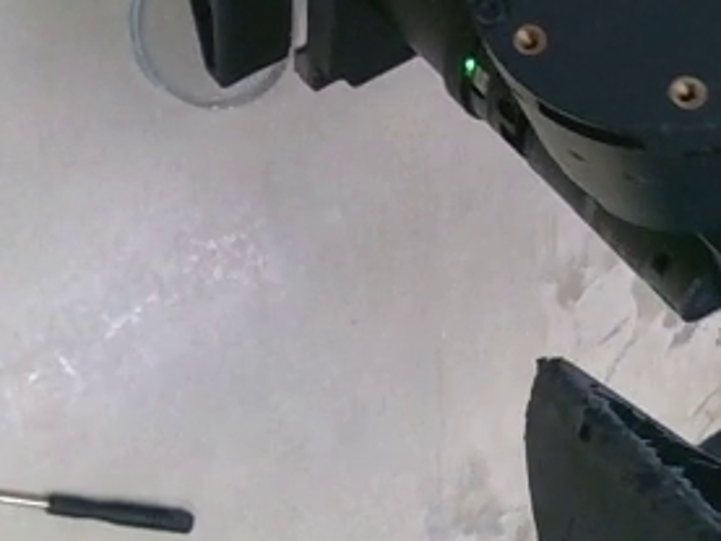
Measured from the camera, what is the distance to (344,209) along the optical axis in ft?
1.343

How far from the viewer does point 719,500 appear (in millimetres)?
98

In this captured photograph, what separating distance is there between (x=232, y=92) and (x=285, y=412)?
0.120 meters

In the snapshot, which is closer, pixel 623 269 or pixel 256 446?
pixel 256 446

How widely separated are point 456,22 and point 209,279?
183mm

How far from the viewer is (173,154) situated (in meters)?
0.373

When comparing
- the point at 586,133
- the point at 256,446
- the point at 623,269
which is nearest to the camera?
the point at 586,133

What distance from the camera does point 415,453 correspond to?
448mm

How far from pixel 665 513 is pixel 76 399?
30.5 cm

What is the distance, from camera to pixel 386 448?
441mm

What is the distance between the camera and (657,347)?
0.501 metres

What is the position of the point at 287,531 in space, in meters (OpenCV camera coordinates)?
(-0.028, 0.098, 0.428)

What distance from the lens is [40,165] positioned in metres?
0.352

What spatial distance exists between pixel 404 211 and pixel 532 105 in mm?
270

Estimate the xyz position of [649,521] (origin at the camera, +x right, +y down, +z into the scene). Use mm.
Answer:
(25, 21, 99)

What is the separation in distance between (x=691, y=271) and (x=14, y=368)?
9.22 inches

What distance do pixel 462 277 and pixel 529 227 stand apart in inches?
1.42

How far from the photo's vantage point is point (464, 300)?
1.459ft

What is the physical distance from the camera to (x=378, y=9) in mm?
257

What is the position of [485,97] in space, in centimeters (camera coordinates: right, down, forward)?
(2.6, -3.6, 23.4)

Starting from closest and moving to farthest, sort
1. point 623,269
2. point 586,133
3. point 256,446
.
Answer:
1. point 586,133
2. point 256,446
3. point 623,269
